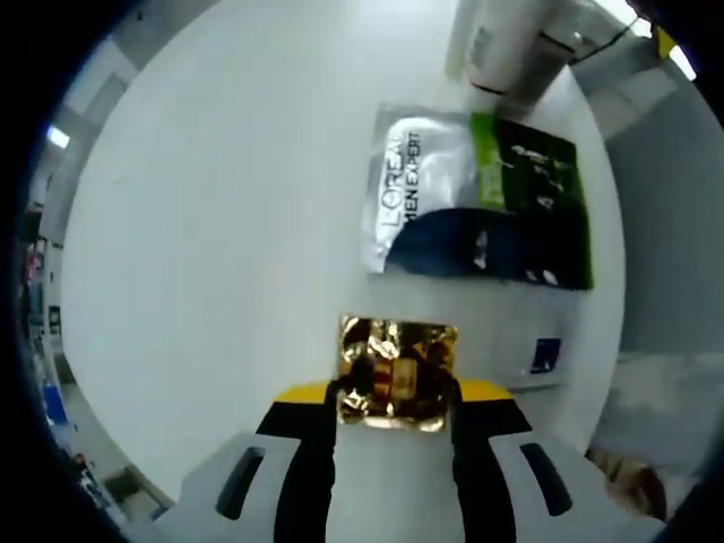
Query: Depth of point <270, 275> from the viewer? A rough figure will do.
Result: ~0.13 m
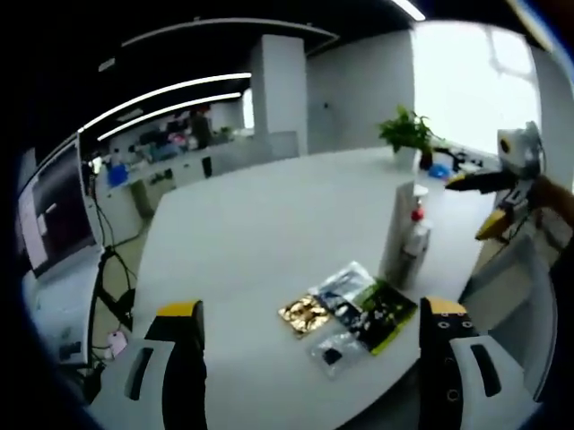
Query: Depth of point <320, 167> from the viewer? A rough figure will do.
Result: ~1.01 m
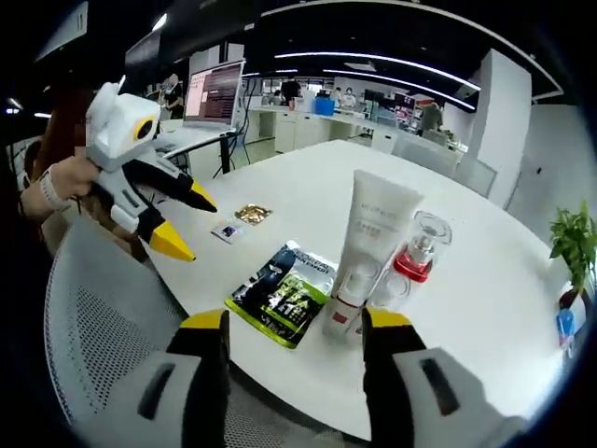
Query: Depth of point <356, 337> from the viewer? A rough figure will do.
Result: ~0.18 m
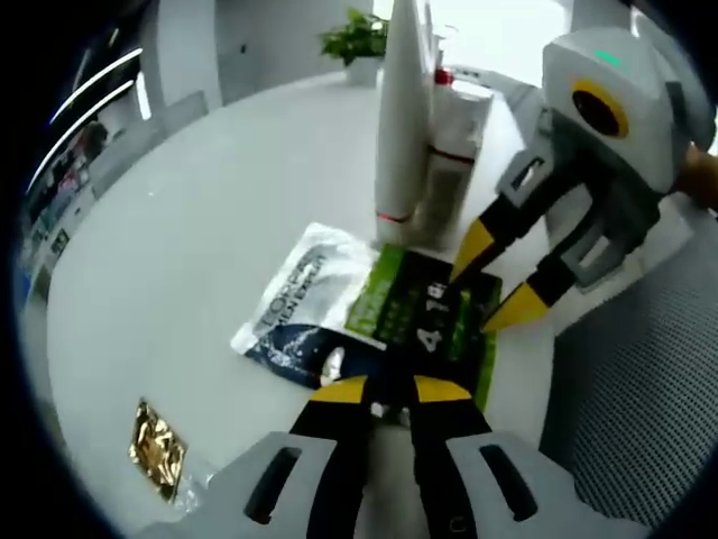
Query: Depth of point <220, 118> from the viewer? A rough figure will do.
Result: ~0.53 m
